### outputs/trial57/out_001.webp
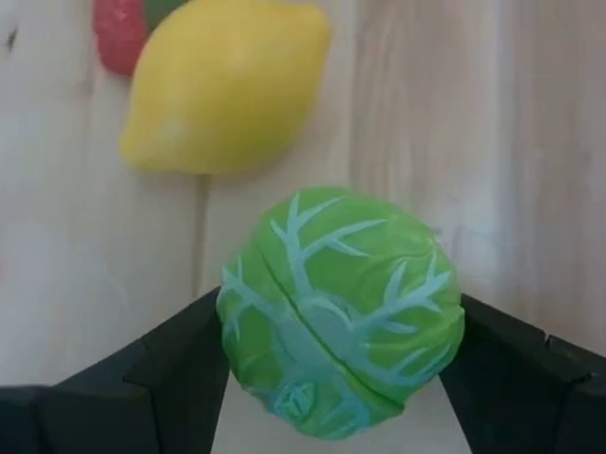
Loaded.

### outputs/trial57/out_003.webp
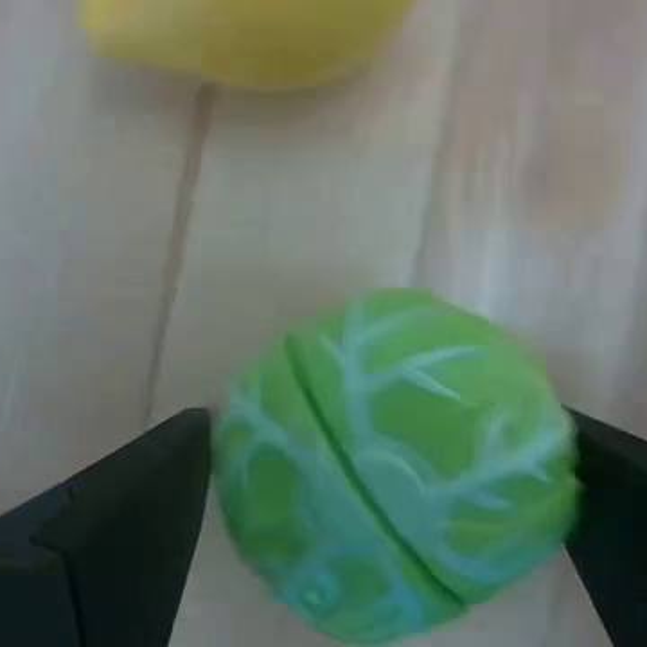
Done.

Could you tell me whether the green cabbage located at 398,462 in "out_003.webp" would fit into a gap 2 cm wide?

No

